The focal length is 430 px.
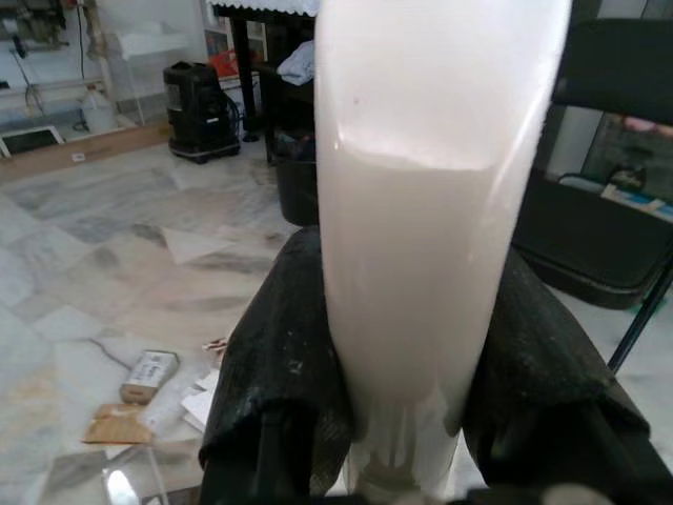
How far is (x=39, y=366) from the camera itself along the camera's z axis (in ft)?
3.376

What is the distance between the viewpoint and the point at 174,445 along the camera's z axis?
0.868 metres

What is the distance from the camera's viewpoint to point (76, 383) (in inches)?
38.99

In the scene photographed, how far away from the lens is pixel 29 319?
3.793 feet

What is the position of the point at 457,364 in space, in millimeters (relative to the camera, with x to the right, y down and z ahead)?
(17, 16, 59)

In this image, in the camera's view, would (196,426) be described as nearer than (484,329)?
No

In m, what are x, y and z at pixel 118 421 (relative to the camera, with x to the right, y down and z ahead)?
(-0.456, 0.361, 0.888)

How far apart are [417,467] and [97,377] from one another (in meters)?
1.128

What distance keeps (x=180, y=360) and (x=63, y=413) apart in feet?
0.844

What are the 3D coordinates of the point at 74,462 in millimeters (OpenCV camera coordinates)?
(-522, 425, 847)

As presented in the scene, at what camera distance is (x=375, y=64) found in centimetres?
6.6

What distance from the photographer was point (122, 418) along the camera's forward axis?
892 millimetres

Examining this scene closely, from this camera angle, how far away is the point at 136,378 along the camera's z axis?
0.947 metres

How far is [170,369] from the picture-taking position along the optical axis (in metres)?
0.991

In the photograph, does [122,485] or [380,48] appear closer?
[380,48]

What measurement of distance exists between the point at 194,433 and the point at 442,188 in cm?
96.3

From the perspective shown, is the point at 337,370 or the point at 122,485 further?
the point at 122,485

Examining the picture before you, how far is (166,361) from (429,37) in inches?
41.67

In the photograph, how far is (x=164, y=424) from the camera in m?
0.873

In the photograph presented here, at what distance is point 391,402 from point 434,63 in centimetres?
5.0

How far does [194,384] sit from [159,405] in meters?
0.077
